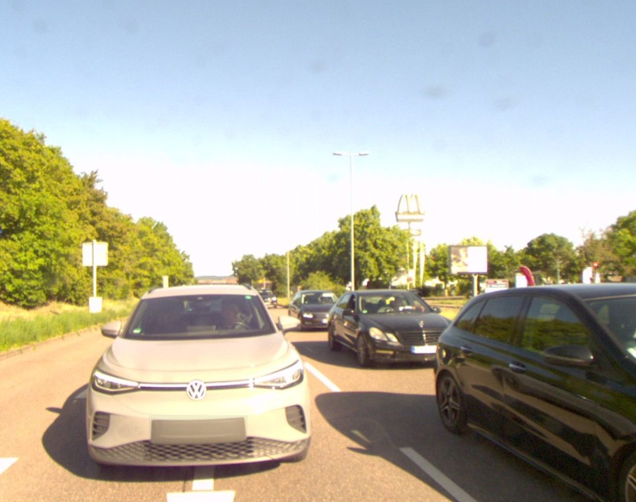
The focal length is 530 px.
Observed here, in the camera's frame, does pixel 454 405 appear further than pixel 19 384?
No

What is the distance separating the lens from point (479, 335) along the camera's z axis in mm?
5380

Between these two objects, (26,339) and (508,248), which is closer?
(26,339)

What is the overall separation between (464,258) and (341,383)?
49398 mm

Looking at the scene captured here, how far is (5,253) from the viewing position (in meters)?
20.7

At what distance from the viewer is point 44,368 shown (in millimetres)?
11147

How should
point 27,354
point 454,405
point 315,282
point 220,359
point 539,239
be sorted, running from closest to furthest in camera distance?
point 220,359, point 454,405, point 27,354, point 315,282, point 539,239

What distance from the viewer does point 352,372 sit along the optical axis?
1051cm

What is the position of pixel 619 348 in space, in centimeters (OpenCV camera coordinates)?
(250, 87, 513)

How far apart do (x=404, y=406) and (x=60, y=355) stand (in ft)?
33.5

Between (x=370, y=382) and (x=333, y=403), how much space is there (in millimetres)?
1861

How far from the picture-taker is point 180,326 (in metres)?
5.13

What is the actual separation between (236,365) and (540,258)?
232 feet

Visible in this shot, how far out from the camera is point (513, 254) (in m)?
69.0

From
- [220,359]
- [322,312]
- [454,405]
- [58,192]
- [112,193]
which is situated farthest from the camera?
[112,193]

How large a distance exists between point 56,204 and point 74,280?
8.82m

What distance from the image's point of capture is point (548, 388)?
3.79 meters

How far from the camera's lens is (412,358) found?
9844 millimetres

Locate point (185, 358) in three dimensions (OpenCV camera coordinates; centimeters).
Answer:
(-124, 98, 470)

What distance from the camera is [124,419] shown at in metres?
3.68

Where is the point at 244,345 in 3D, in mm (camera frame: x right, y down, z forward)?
(-745, 915, 5069)

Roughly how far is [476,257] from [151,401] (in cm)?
5567
